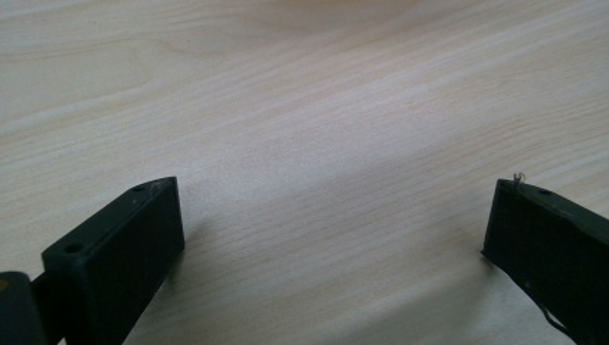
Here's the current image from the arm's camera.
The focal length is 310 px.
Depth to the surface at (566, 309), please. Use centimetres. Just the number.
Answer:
6.5
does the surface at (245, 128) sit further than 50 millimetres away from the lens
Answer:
Yes
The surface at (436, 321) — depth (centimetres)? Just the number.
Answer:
9.0
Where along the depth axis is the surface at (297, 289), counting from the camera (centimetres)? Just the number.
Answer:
9.3
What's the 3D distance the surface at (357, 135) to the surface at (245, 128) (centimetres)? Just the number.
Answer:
4.2
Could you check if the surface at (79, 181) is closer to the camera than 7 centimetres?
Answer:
No
